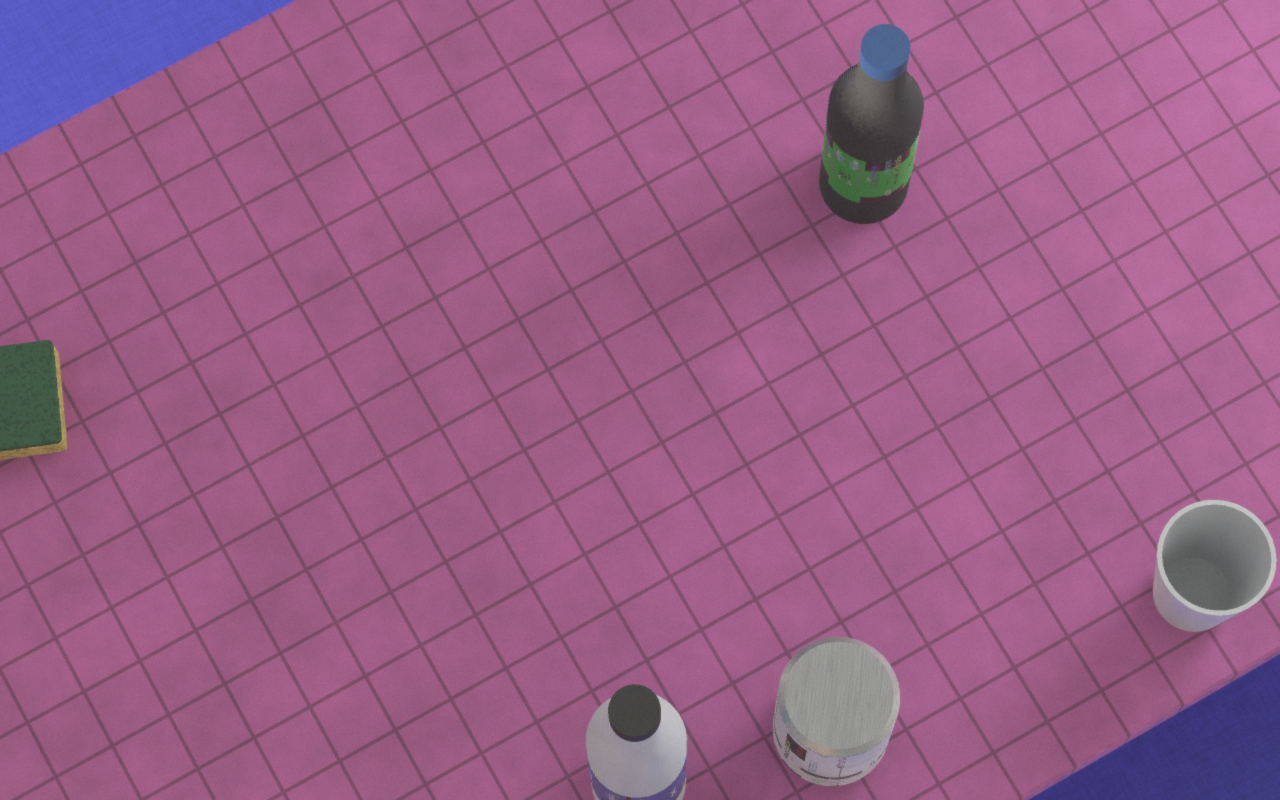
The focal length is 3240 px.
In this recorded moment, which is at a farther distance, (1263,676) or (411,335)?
(1263,676)

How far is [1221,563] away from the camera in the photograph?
6.808 feet

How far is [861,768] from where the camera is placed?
2006 mm

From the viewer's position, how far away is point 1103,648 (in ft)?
6.80

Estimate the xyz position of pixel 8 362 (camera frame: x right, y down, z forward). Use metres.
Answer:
(-0.411, -0.024, 2.108)

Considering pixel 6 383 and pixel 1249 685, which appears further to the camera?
pixel 1249 685

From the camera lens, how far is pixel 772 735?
2.06 meters

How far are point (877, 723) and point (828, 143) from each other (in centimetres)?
37.9

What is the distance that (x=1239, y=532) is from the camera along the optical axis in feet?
6.64

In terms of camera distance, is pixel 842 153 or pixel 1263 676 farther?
pixel 1263 676

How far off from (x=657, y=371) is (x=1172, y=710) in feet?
1.31

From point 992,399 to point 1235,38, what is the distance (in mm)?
307

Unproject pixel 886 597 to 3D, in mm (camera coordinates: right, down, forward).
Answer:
(159, 127, 2084)

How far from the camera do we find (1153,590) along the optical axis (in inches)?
81.65

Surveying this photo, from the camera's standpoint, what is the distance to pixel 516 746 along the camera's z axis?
2.06 metres

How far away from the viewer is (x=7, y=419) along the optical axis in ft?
6.88

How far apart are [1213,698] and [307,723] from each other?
39.30 inches
